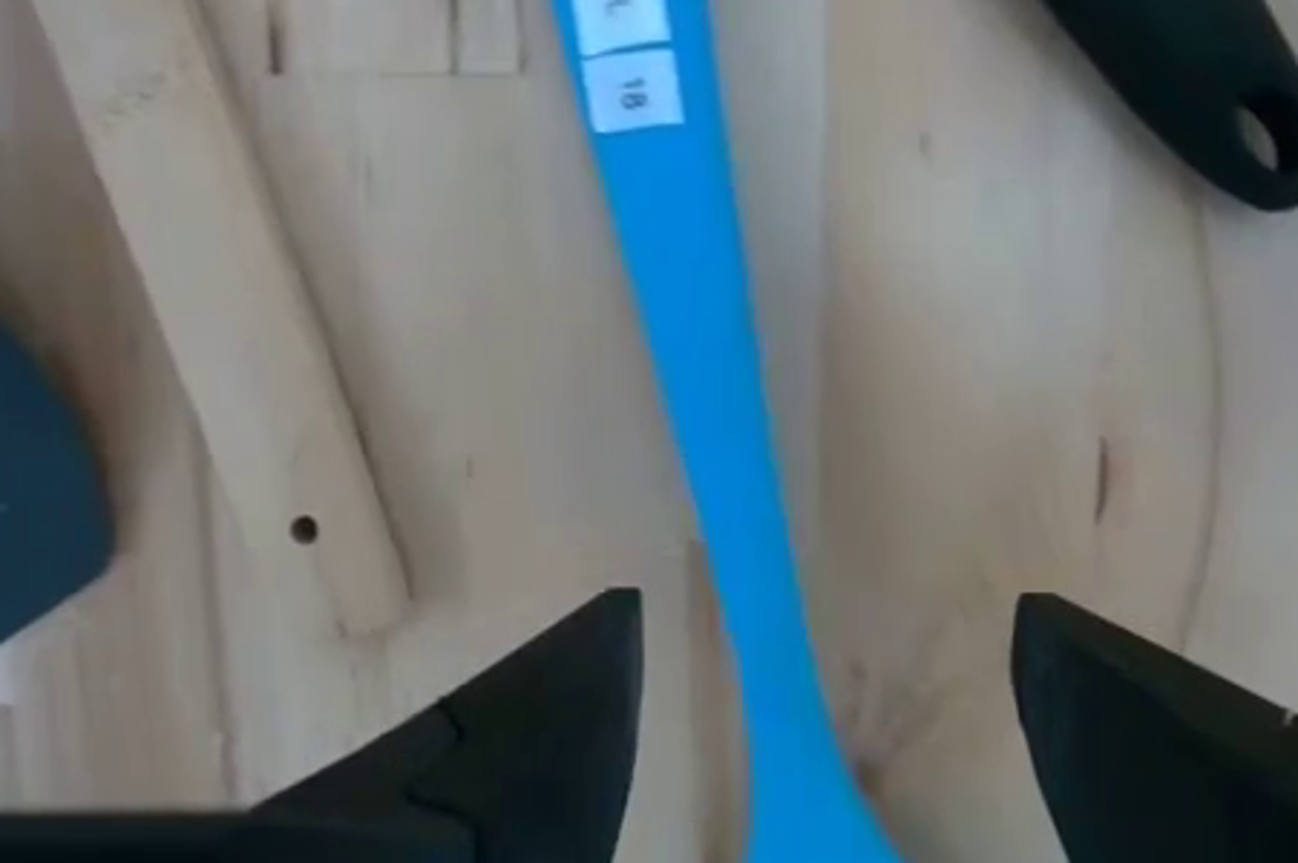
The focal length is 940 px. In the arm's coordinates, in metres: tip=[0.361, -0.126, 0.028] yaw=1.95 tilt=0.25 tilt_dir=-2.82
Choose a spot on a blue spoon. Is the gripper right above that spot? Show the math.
Blue spoon: pixel (700, 441)
Going straight down, the gripper lands at: (806, 557)
Offset right in the picture ~ -0.017 m
Offset up in the picture ~ 0.020 m
Picture right, in the arm's axes = (cos(yaw), sin(yaw)) = (cos(1.95), sin(1.95)) = (-0.370, 0.929)
Picture up, in the arm's axes = (-sin(yaw), cos(yaw)) = (-0.929, -0.370)
Move = offset right * picture right + offset up * picture up = -0.017 * (-0.370, 0.929) + 0.020 * (-0.929, -0.370) = (-0.012, -0.023) m
New position = tip + move = (0.361, -0.126) + (-0.012, -0.023) = (0.349, -0.149) m
Distance to move = sqrt((-0.012)**2 + (-0.023)**2) = 0.026 m
Lined up (within 0.02 m)? 0.026 >= 0.02, so no
